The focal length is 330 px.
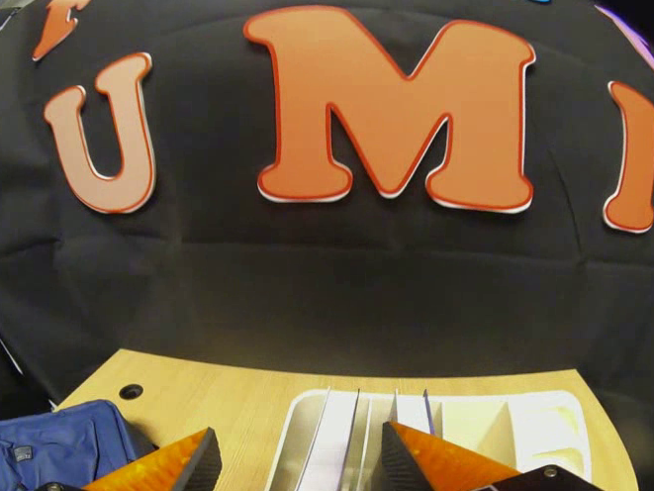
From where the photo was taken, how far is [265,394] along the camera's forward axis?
52.6 cm

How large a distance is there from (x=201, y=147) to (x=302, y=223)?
18.4 cm

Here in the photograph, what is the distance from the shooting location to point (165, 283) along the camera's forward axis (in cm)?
51.5

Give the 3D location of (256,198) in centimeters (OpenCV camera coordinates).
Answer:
(-9.3, -7.4, 42.0)

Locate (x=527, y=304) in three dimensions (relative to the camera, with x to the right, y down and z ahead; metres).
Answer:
(0.335, 0.094, 0.442)

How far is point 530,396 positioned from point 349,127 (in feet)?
1.341

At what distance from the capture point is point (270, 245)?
454 mm

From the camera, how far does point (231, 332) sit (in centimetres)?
55.6

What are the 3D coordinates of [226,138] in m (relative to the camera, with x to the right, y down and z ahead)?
(-0.126, -0.164, 0.383)

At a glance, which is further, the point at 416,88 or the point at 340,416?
the point at 416,88

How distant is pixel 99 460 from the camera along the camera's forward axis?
238 millimetres

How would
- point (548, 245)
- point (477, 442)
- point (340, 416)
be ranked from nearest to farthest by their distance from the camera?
point (340, 416), point (477, 442), point (548, 245)

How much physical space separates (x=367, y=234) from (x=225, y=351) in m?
0.402

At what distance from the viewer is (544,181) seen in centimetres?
34.5

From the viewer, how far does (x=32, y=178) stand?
0.426 metres

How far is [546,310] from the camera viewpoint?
0.441m

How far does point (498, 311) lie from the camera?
1.511ft

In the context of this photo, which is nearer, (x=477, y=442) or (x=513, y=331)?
(x=477, y=442)

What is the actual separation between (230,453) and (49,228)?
24.06 inches

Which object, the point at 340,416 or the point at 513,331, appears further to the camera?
the point at 513,331

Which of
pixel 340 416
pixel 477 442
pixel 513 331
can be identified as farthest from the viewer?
pixel 513 331

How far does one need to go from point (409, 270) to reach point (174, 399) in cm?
50.2

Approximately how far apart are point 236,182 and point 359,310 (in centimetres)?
28.7
